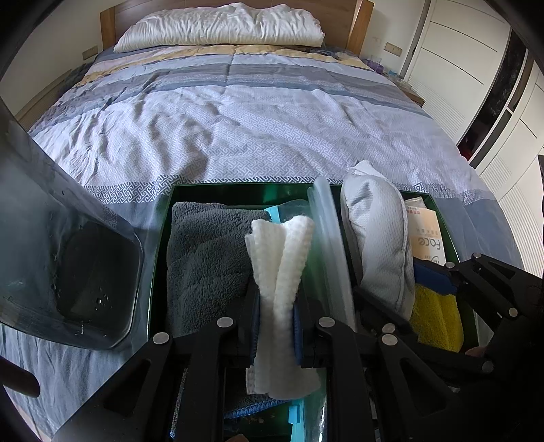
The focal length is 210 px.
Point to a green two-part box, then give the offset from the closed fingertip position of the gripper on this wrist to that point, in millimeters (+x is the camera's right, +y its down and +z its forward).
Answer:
[237,188], offset (-32, -74, 59)

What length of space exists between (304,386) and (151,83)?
67.4 centimetres

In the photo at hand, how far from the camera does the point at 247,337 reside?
7.2 centimetres

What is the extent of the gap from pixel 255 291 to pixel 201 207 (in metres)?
0.068

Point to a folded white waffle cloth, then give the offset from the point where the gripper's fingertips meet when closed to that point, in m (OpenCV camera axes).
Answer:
[280,258], offset (0.004, -0.020, -0.022)

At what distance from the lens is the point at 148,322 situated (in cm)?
11.2

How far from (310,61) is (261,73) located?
0.344 m

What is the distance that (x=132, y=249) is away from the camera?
163mm

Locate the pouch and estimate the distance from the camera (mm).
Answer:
(377, 238), 133 mm

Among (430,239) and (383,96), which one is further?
(383,96)

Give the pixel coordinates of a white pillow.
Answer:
(224, 24)

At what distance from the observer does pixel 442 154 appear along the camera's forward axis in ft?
1.124

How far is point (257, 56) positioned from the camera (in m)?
0.604

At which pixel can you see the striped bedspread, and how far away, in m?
[258, 122], 0.290 m

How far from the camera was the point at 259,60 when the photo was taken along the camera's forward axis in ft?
1.840

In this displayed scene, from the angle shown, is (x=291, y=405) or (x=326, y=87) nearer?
(x=291, y=405)

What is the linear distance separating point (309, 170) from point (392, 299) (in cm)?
17.5

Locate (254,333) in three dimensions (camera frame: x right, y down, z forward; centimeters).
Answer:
(-0.8, 4.2, 7.9)

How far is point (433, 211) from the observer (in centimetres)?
17.8

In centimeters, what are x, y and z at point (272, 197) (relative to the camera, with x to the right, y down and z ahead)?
(0.0, -3.2, 20.3)

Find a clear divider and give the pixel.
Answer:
(328, 238)

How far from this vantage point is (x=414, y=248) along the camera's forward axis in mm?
159

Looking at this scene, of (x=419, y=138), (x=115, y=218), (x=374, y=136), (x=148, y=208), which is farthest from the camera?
(x=419, y=138)
